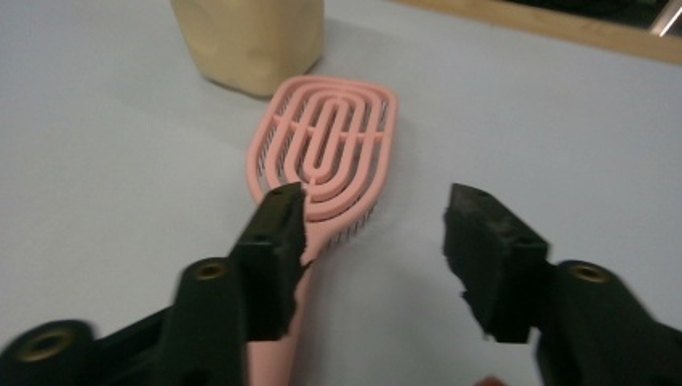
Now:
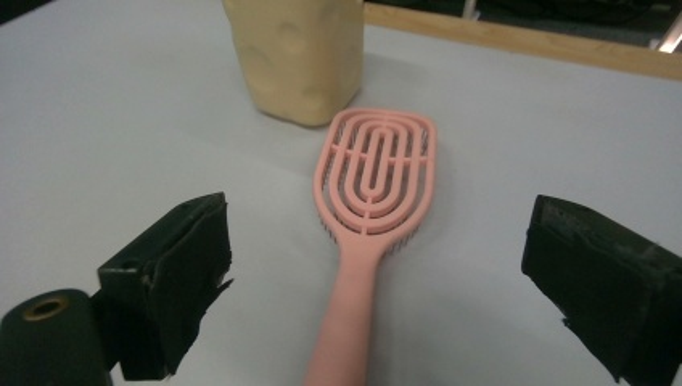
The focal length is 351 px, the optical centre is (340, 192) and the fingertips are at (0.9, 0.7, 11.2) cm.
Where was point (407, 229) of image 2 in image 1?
[354, 215]
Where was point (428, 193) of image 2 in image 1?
[381, 174]
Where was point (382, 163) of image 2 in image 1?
[331, 138]
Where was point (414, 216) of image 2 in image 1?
[362, 200]
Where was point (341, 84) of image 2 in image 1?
[295, 49]
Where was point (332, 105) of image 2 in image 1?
[283, 72]
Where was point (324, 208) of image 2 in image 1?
[257, 188]
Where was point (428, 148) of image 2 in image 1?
[386, 124]
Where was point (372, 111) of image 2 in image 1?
[327, 80]
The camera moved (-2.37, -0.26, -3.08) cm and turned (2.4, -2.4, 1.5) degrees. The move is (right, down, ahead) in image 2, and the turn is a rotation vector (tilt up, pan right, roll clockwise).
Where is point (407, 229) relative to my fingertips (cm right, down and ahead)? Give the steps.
Same point in image 1: (354, 215)
Lens distortion: small
With the camera's turn undone = (354, 215) rotated by (-2.4, 2.4, -1.5) degrees = (370, 229)
Shift in x = 370 - 407 = -37 px
Pixels from centre = 370 - 340 = 30 px
Depth = (focal length · move right - pixels from centre · move ahead) / shift = (351 · (-2.37) - 30 · (-3.08)) / (-37) = (-831.87 - (-92.4)) / (-37) = -739.47 / (-37) = 20.0 cm
Right of the camera = (x - centre x) · depth / focal length = (407 - 340) · 20.0 / 351 = 3.8 cm
Down from the camera = (y - centre y) · depth / focal length = (229 - 192) · 20.0 / 351 = 2.1 cm
From the fingertips = (right, down, depth) - fingertips = (3.8, 2.1, 20.0) - (0.9, 0.7, 11.2) = (2.9, 1.4, 8.8) cm
Between the fingers? no
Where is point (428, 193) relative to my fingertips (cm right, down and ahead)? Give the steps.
Same point in image 1: (381, 174)
Lens distortion: small
With the camera's turn undone = (381, 174) rotated by (-2.4, 2.4, -1.5) degrees = (396, 187)
Shift in x = 396 - 428 = -32 px
Pixels from centre = 396 - 340 = 56 px
Depth = (focal length · move right - pixels from centre · move ahead) / shift = (351 · (-2.37) - 56 · (-3.08)) / (-32) = (-831.87 - (-172.48)) / (-32) = -659.39 / (-32) = 20.6 cm
Right of the camera = (x - centre x) · depth / focal length = (428 - 340) · 20.6 / 351 = 5.2 cm
Down from the camera = (y - centre y) · depth / focal length = (193 - 192) · 20.6 / 351 = 0.1 cm
From the fingertips = (right, down, depth) - fingertips = (5.2, 0.1, 20.6) - (0.9, 0.7, 11.2) = (4.3, -0.6, 9.4) cm
Between the fingers? no
